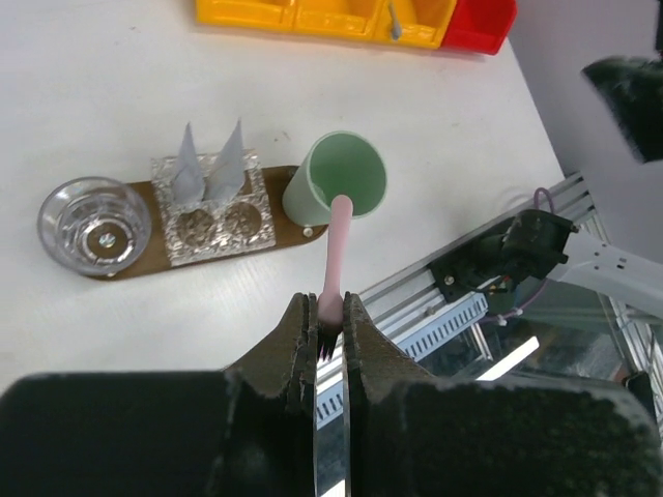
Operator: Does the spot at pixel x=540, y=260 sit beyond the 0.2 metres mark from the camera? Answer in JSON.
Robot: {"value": true}
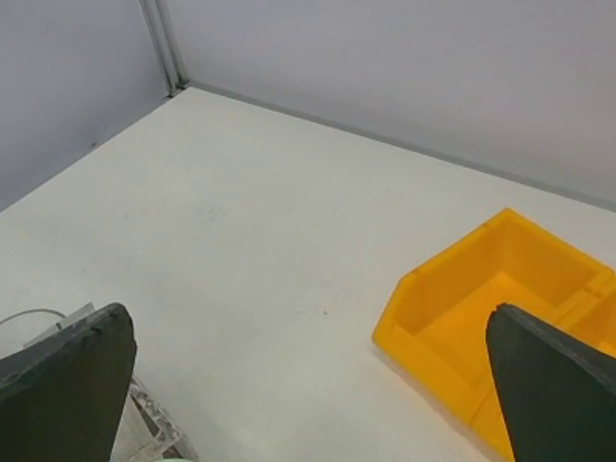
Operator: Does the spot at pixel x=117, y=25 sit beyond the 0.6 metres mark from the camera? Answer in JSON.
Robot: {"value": true}
